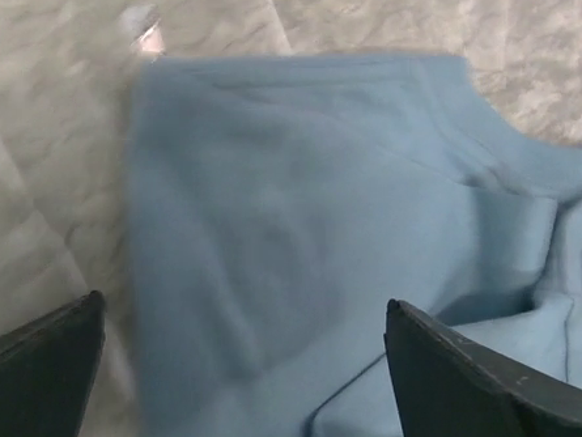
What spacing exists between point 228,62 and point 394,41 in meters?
0.07

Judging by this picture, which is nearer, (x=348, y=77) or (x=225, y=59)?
(x=225, y=59)

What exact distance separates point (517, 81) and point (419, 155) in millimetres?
73

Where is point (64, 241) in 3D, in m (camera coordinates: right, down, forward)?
(-0.065, 0.007, 0.144)

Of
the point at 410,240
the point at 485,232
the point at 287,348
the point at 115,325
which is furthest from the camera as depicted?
the point at 485,232

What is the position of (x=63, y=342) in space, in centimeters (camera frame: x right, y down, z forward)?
(-5.4, 3.0, 11.7)

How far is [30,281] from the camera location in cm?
13.9

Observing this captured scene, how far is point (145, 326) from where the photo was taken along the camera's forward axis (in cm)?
15.6

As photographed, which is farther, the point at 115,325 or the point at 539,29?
the point at 539,29

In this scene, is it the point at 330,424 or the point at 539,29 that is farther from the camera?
the point at 539,29

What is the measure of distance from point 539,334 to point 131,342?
0.626ft

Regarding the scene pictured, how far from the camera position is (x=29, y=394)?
10.0cm

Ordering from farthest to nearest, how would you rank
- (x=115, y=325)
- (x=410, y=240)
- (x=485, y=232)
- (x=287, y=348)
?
1. (x=485, y=232)
2. (x=410, y=240)
3. (x=287, y=348)
4. (x=115, y=325)

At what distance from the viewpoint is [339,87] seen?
19.4 centimetres

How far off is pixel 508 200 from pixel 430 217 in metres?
0.05

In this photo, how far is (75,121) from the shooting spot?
0.477ft

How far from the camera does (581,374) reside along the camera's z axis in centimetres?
27.2

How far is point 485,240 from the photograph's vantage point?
0.24 metres

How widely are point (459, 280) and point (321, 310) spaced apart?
0.246ft

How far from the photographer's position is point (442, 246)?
0.22m

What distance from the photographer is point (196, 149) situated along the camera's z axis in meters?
0.17

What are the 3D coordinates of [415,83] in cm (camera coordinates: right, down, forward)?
(5.0, -5.5, 21.4)

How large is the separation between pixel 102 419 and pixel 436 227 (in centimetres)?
15.0
